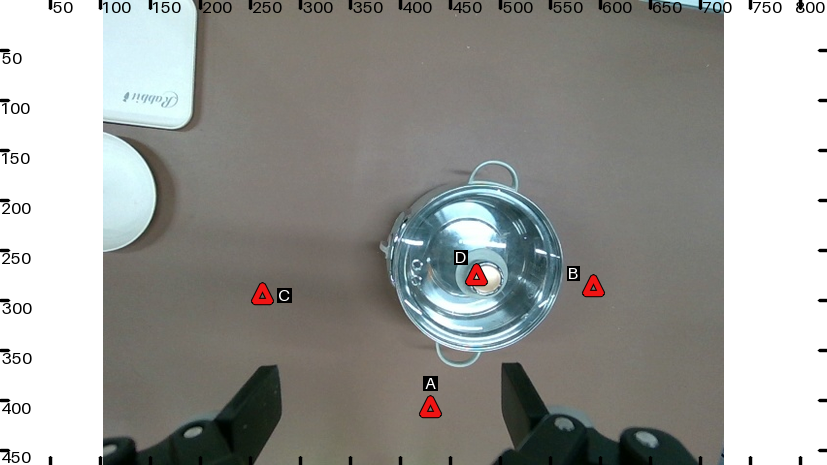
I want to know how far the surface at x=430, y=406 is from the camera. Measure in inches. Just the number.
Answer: 27.3
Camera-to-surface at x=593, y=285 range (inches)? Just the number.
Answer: 26.7
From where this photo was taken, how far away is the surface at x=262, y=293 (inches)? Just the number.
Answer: 25.9
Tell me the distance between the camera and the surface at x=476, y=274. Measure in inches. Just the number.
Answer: 18.8
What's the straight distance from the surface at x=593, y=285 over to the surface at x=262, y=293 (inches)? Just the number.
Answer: 23.3
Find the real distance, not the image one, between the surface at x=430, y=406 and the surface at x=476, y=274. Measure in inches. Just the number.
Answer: 13.7
